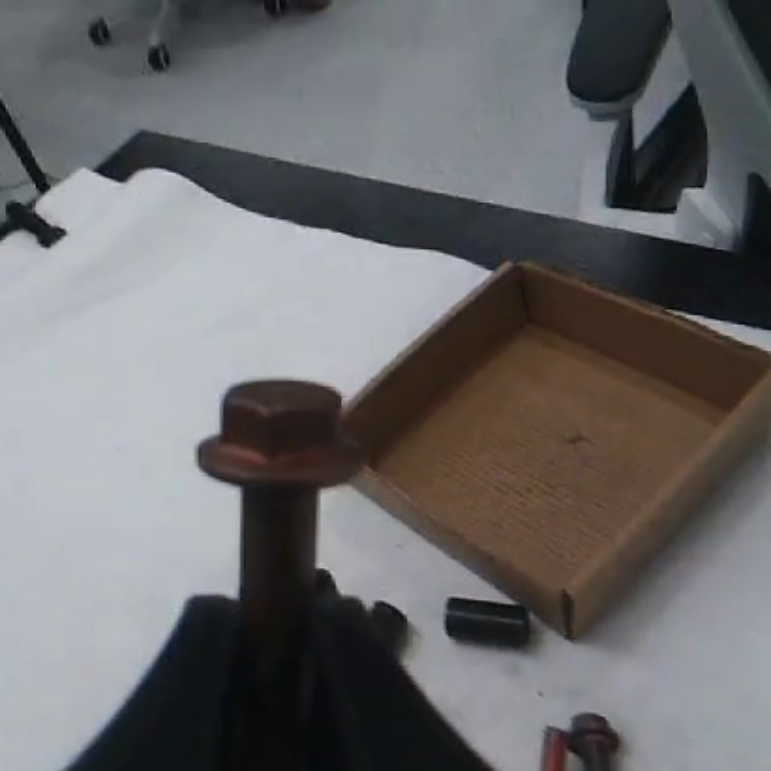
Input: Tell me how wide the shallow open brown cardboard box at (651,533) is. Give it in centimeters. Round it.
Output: 16 centimeters.
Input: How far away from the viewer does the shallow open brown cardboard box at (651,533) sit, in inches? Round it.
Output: 16 inches.
